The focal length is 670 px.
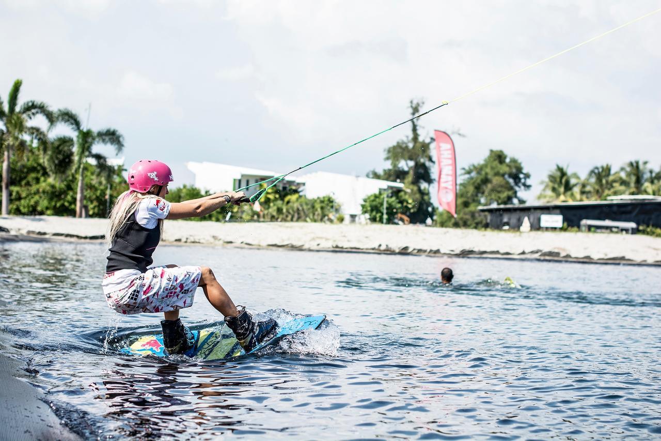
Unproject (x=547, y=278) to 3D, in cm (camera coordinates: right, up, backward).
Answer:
(704, -187, -2156)

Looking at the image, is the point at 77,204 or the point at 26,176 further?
the point at 26,176

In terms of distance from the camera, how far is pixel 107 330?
8.38m

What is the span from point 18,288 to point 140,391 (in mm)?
8149

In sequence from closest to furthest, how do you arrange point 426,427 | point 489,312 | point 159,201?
point 426,427 < point 159,201 < point 489,312

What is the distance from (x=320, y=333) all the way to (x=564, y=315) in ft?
21.2

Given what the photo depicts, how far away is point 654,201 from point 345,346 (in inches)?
1706

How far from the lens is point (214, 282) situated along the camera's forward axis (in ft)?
21.0

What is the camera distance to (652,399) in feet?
19.4

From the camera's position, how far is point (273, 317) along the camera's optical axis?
8.14 metres

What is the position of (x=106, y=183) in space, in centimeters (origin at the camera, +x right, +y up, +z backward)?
(-1496, 248, -4447)

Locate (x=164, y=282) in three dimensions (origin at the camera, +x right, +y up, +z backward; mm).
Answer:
(-1512, -561, -6078)

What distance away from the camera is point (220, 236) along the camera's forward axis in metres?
34.8

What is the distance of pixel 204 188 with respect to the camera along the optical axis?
65.6 m

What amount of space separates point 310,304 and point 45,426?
8418 mm

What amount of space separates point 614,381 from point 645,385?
283 millimetres

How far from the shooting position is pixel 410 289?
16.1 meters

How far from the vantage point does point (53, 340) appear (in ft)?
24.7

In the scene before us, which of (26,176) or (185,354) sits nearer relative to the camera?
(185,354)

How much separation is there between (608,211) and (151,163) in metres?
46.3

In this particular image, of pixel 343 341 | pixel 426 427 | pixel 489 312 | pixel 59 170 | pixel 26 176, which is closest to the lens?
pixel 426 427

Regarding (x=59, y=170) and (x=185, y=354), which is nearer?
(x=185, y=354)

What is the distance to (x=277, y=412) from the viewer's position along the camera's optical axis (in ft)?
16.7
